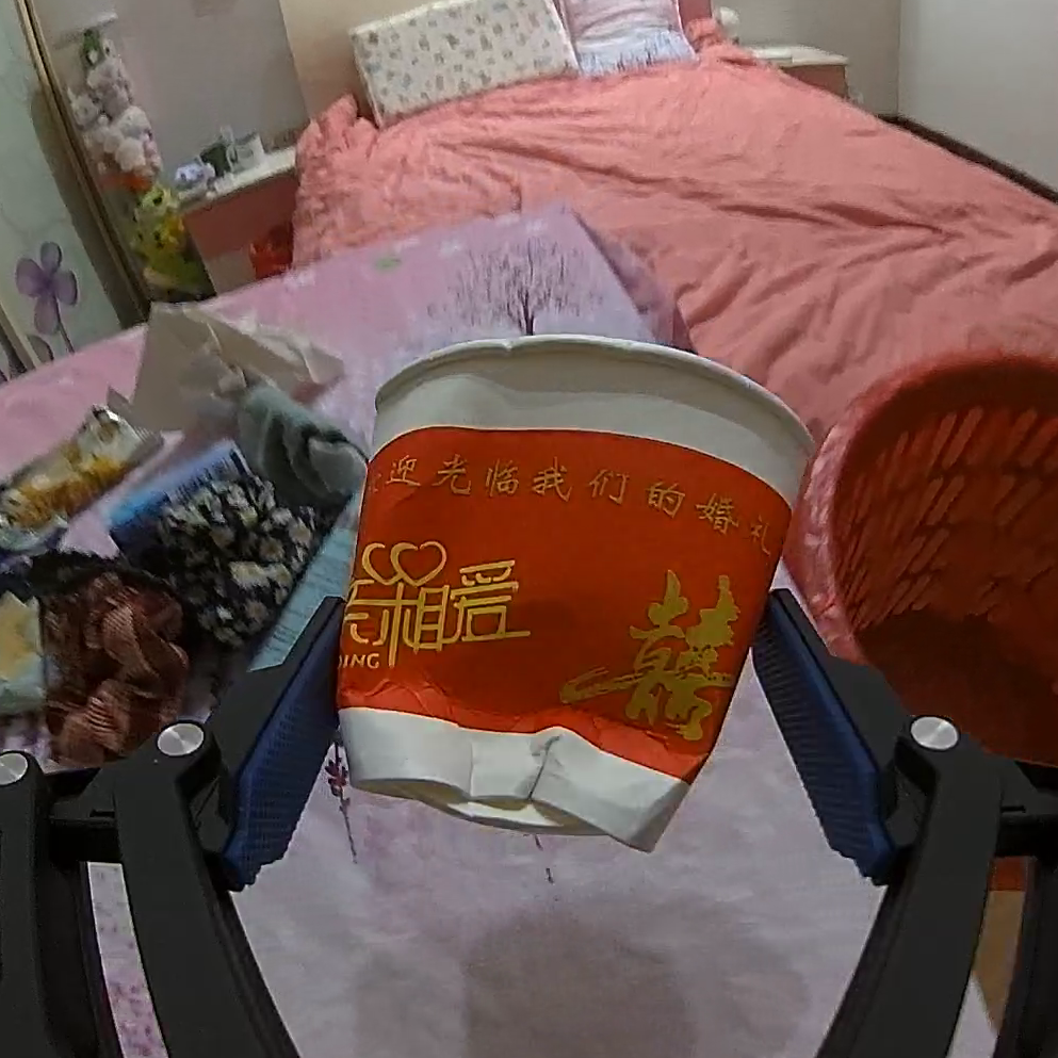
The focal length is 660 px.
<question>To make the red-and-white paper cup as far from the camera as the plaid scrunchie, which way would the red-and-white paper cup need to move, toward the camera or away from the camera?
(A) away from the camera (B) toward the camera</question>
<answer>A</answer>
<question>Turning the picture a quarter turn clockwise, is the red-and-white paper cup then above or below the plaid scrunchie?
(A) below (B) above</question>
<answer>A</answer>
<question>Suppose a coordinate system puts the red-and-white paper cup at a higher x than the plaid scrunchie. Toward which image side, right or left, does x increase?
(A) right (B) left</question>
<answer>A</answer>
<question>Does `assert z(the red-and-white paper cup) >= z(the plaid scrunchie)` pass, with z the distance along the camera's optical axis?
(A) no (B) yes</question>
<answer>A</answer>
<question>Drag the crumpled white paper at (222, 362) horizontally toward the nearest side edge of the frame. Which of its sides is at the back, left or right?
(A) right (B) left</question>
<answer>A</answer>
